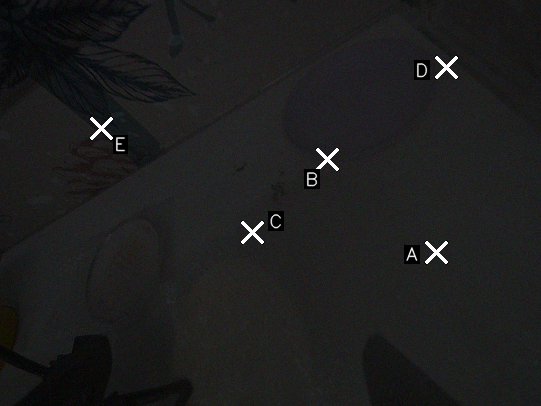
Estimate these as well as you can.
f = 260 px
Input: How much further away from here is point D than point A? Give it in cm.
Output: 8.8 centimetres
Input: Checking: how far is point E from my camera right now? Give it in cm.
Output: 51.7 centimetres
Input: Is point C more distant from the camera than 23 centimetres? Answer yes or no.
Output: yes
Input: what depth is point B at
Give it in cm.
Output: 35.6 centimetres
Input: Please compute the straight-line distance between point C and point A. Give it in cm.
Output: 22.0 centimetres
